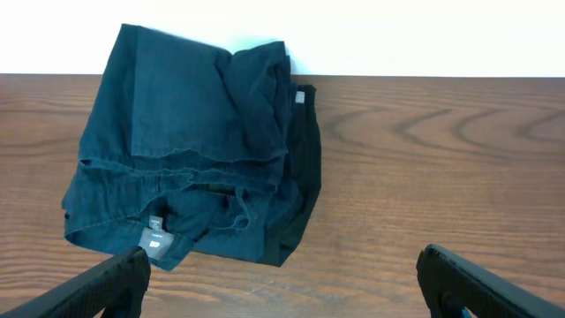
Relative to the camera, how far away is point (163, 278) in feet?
1.250

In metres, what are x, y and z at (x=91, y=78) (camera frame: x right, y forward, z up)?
(-0.338, 0.496, 0.142)

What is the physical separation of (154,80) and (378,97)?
0.342 m

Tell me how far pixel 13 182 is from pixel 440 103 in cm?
68.2

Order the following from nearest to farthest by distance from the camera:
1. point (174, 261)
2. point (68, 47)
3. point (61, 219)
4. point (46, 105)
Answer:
point (174, 261)
point (61, 219)
point (68, 47)
point (46, 105)

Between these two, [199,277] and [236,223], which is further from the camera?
[199,277]

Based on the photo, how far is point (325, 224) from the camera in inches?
15.96

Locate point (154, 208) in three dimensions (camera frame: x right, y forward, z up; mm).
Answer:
(-144, 314, -53)

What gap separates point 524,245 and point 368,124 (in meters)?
0.273

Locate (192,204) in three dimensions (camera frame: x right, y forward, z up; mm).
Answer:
(-105, 323, -51)

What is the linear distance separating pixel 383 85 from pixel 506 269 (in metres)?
0.322

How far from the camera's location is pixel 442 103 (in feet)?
1.556

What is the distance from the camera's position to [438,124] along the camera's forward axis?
0.460 m

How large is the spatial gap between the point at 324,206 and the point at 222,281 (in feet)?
0.567

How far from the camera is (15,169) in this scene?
0.437 meters

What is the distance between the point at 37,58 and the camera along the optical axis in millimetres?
464

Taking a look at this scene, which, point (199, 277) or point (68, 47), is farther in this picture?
point (68, 47)

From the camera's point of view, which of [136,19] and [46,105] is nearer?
[136,19]

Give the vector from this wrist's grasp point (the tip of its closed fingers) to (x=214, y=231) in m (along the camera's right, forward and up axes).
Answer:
(-0.080, 0.235, -0.050)

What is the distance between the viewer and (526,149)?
1.459 ft

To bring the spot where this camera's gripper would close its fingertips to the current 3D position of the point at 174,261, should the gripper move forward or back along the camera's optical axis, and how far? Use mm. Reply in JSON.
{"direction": "forward", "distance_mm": 223}

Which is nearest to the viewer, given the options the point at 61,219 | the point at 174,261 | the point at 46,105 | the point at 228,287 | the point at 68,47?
the point at 174,261

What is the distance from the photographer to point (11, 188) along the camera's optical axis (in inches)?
16.80

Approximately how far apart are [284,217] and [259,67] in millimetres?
189

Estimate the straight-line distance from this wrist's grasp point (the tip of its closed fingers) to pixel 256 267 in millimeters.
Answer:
313

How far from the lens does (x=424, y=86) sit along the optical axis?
486 mm

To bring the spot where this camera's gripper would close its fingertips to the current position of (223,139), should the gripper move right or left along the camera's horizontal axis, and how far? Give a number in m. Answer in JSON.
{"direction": "left", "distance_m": 0.069}
